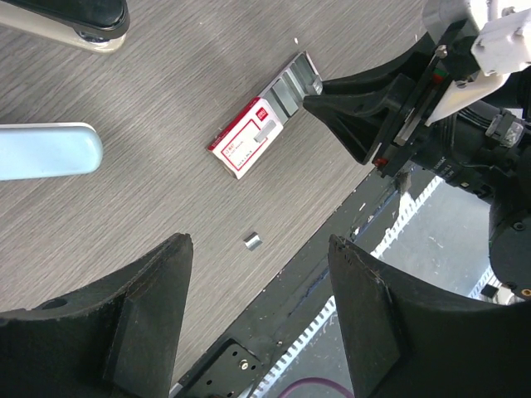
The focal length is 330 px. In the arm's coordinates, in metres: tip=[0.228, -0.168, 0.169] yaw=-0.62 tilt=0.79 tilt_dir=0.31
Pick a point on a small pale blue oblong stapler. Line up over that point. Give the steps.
Small pale blue oblong stapler: at (48, 149)
Spot straight below the gripper: (164, 179)
Gap right in the image ≈ -0.079 m
Gap up in the image ≈ 0.036 m
Image right, in the arm's axes = (cos(yaw), sin(yaw)) = (cos(-0.62), sin(-0.62)) = (0.814, -0.581)
Image up, in the arm's axes = (-sin(yaw), cos(yaw)) = (0.581, 0.814)
Move = gap right × image right + gap up × image up = -0.079 × (0.814, -0.581) + 0.036 × (0.581, 0.814) = (-0.043, 0.075) m
Target = tip + move = (0.228, -0.168) + (-0.043, 0.075) = (0.185, -0.093) m
Length of the move = √((-0.043)² + 0.075²) = 0.086 m
Lined up to begin with (within 0.02 m)? 0.086 ≥ 0.02, so no
